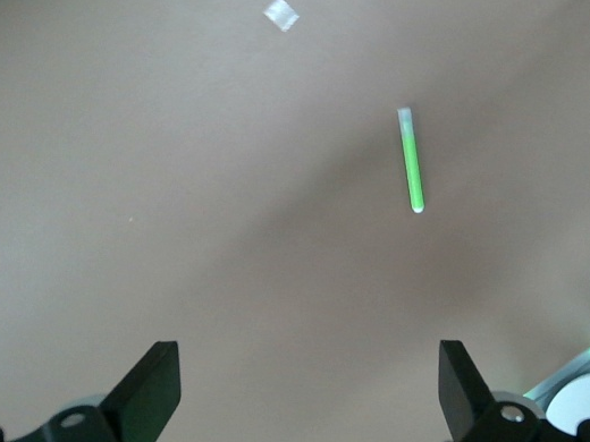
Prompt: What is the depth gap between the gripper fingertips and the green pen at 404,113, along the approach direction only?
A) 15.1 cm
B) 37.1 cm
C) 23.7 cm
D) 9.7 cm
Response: B) 37.1 cm

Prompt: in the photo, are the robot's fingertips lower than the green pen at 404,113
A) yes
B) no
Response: A) yes

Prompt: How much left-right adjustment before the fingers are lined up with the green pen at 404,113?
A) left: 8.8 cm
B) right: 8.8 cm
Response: B) right: 8.8 cm

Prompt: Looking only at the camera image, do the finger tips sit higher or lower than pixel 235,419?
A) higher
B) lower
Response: A) higher

